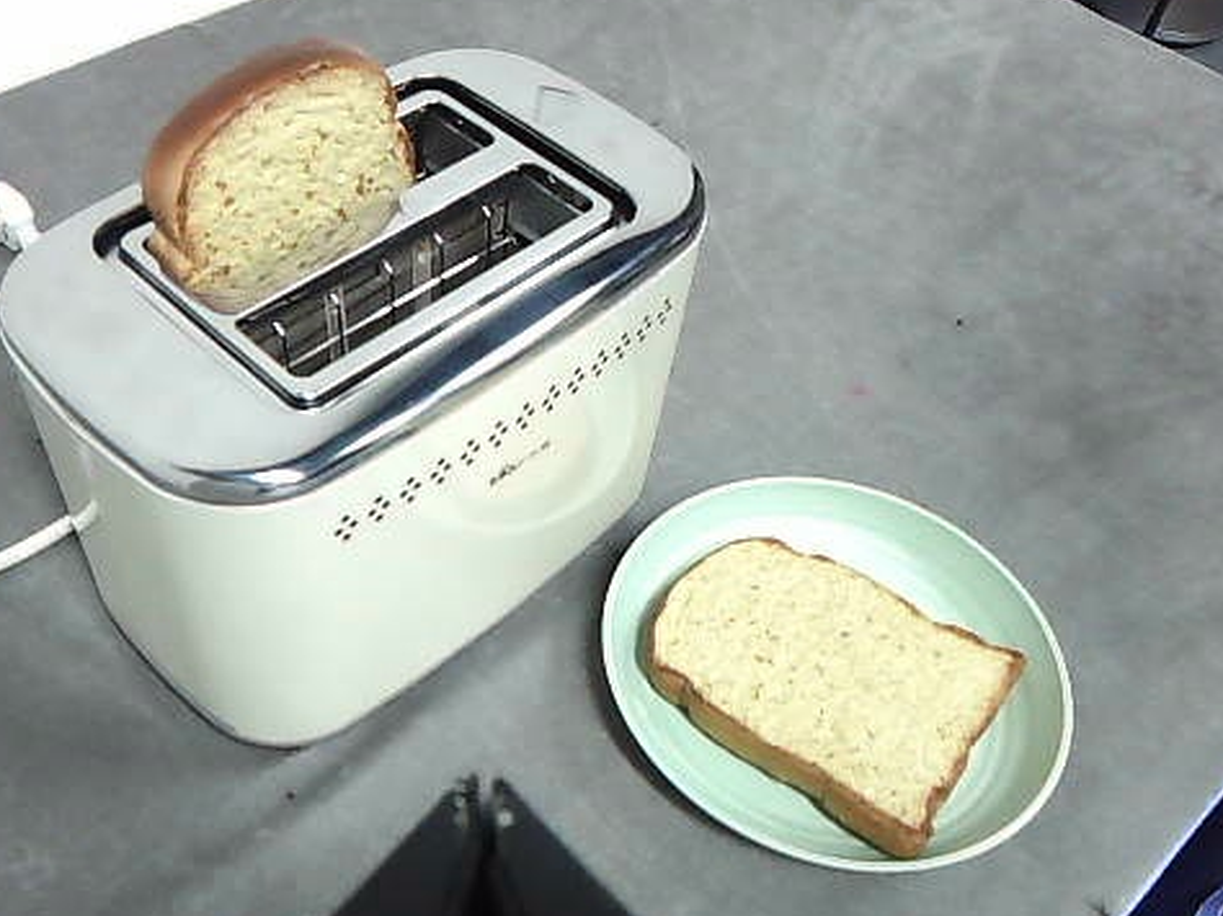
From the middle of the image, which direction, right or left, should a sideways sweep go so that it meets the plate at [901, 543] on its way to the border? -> Right
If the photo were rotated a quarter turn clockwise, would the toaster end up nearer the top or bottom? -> Top
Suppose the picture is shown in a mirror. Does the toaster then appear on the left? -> No
